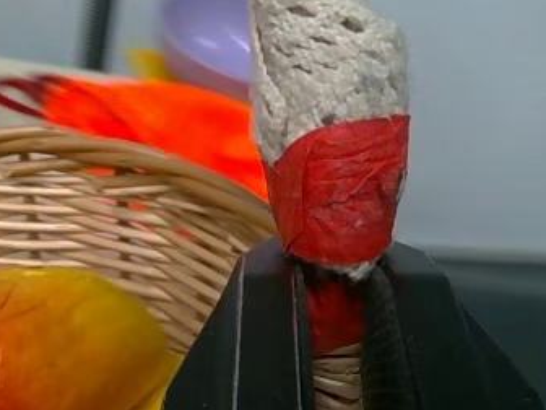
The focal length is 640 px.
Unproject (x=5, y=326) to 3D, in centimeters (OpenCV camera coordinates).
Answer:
(-5.9, 2.7, 14.0)

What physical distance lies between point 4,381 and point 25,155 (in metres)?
0.11

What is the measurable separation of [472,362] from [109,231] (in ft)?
0.58

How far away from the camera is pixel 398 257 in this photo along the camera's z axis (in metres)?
0.08

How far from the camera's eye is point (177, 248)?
223 mm

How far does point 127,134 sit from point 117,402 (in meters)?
0.26

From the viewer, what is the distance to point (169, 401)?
6.4 cm

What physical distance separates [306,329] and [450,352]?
1.5cm

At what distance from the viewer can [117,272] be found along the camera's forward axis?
22.8cm

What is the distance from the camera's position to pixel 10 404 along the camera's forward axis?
5.16 inches

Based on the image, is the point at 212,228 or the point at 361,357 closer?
the point at 361,357

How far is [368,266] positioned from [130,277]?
161 mm

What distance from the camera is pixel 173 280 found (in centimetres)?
22.5

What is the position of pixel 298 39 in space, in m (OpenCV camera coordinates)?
(0.003, -0.021, 0.083)

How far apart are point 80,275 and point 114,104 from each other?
26.4 centimetres

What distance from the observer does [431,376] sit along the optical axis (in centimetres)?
6.5

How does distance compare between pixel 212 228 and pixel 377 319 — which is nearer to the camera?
pixel 377 319

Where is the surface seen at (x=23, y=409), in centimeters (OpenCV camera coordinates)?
(-5.3, 4.3, 13.3)

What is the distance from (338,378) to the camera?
92 millimetres

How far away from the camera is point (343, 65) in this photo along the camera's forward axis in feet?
0.27
